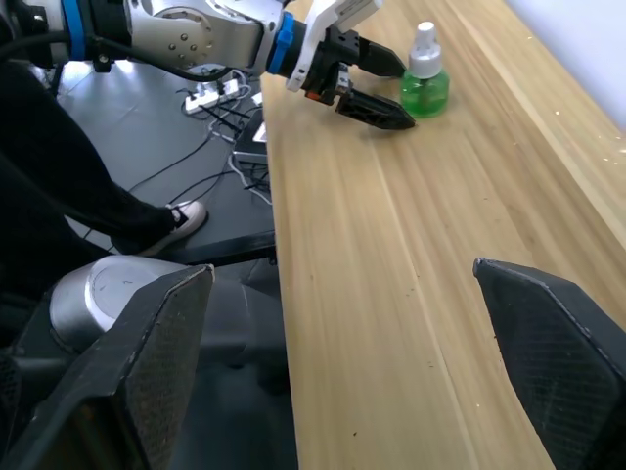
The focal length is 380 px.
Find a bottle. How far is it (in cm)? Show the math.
Pixel: (424, 85)
Edge pixels: (425, 22), (425, 117)
Span in pixels = 117 − 22 = 95 px
Actual span ≈ 7.7 cm
Distance = focal length × actual span / span in pixels = 380 × 7.7 / 95 = 30.8 cm
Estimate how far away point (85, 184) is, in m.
0.865
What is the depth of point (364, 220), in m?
0.297
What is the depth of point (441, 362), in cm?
23.1
